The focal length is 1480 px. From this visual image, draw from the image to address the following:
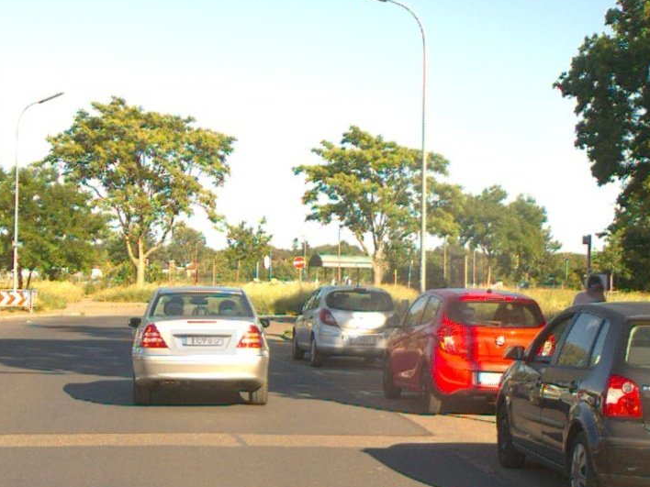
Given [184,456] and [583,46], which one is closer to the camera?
[184,456]

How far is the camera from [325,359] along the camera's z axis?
27581 mm

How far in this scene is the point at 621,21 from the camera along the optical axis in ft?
184

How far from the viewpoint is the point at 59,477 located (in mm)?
11888

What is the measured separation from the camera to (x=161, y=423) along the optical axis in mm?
16316

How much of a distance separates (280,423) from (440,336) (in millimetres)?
2376

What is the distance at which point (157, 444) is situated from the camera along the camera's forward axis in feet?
46.5

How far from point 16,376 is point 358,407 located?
7805mm

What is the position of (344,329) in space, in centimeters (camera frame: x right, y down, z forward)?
(36, 153, 2736)

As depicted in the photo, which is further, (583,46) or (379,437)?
(583,46)

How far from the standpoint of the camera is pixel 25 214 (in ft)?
230

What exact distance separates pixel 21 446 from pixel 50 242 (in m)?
55.7

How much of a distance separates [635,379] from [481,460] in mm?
3462

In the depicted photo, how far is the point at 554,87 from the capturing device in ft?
176

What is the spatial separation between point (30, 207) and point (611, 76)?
2901 centimetres

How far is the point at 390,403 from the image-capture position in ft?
64.0

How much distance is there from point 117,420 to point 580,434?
23.9ft

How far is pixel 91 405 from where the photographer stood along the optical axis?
18.8 metres

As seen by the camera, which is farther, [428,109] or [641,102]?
[641,102]

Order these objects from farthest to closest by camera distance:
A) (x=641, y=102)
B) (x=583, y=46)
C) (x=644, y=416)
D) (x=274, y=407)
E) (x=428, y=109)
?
1. (x=641, y=102)
2. (x=583, y=46)
3. (x=428, y=109)
4. (x=274, y=407)
5. (x=644, y=416)

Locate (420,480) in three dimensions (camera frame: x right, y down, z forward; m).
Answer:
(0.78, 1.85, 12.12)

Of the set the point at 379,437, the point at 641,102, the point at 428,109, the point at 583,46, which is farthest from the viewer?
the point at 641,102

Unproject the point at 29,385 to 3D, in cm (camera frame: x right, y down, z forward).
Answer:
(-444, 204, 2208)
